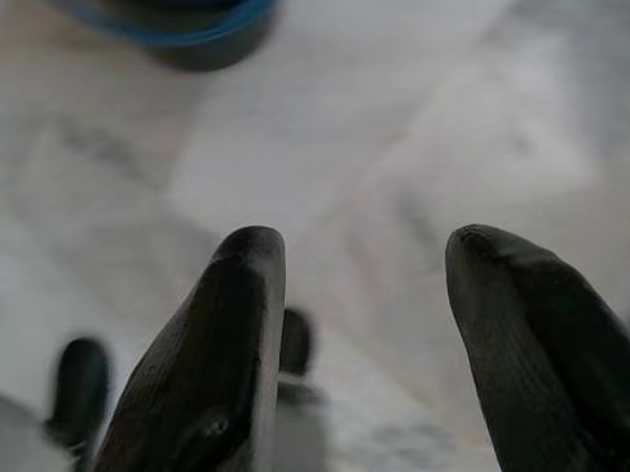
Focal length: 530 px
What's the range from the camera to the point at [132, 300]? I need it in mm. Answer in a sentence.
In camera coordinates, the point at [132, 300] has a depth of 660 mm.
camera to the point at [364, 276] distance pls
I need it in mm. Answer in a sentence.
From where the picture was taken, the point at [364, 276] is about 670 mm away.
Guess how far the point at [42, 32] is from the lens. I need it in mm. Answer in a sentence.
Relative to the camera, the point at [42, 32] sits at a depth of 747 mm.
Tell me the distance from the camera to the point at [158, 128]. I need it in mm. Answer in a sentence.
The point at [158, 128] is at a depth of 714 mm.
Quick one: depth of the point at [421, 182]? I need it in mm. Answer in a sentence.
The point at [421, 182] appears at a camera distance of 679 mm.
